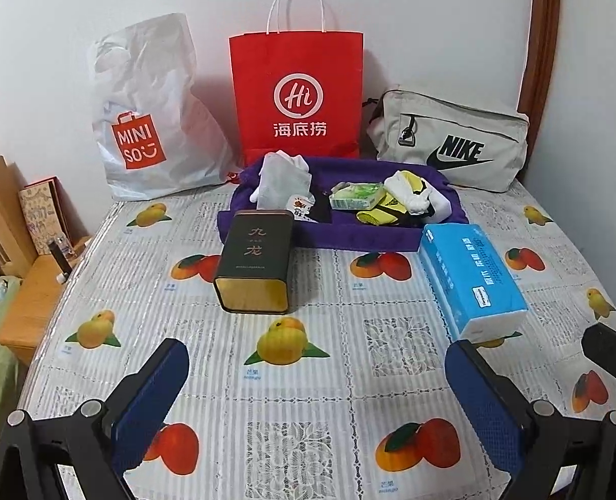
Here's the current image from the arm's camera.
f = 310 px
Input: Tell me how far it is between the purple towel at (373, 239) and the dark green tea tin at (257, 266). Roughly is fine.
Output: Around 7 inches
Input: Tell me how far it is between the spot at (412, 63) and the fruit-print tablecloth at (322, 408). Roughly is fine.
Output: Around 27 inches
Input: Tell me how far it is between the spot at (306, 180) and the spot at (336, 75). Roughly is fine.
Output: Around 8 inches
Input: Tell me how far it is between the spot at (470, 431) and the spot at (521, 261). Roughly is fine.
Output: Around 12 inches
Input: Tell me how far it is between the spot at (289, 471) and the spot at (334, 202). Roughly is fine.
Output: Around 15 inches
Input: Is the dark green tea tin at (257, 266) less than 30 inches away from where the picture was taken?
Output: Yes
Input: Estimate the extra distance from the camera to the spot at (412, 63) compared with the spot at (306, 180). Roughly is fine.
Output: Around 3 inches
